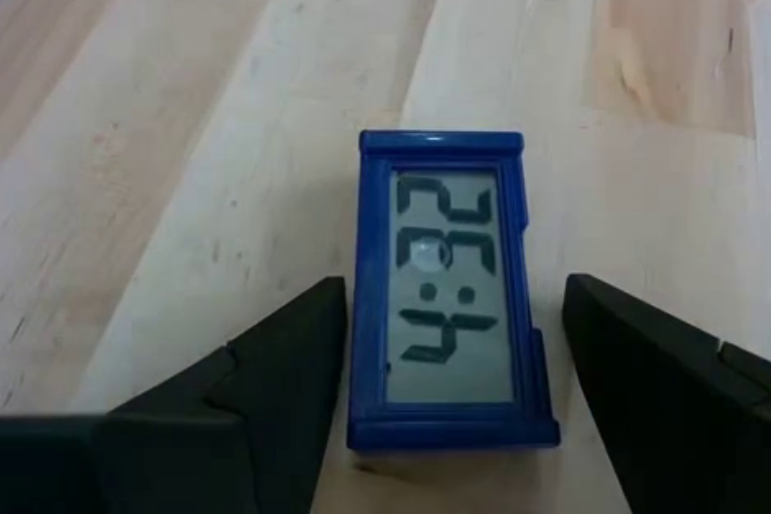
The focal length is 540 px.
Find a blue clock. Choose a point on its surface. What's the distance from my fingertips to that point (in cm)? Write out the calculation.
Where the fingertips would meet: pixel (471, 309), depth: about 10.9 cm
Blue clock: pixel (454, 294), depth: about 9.8 cm
Ahead = object depth - fingertip depth = 9.8 - 10.9 = -1.1 cm
Right of the fingertips: about -0.4 cm
Down from the fingertips: about -0.4 cm
Straight-line distance = sqrt(ahead^2 + right^2 + down^2) = sqrt((-1.1)^2 + (-0.4)^2 + (-0.4)^2) = 1.2 cm
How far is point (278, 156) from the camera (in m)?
0.128
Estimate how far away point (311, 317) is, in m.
0.085
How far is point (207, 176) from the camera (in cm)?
12.5
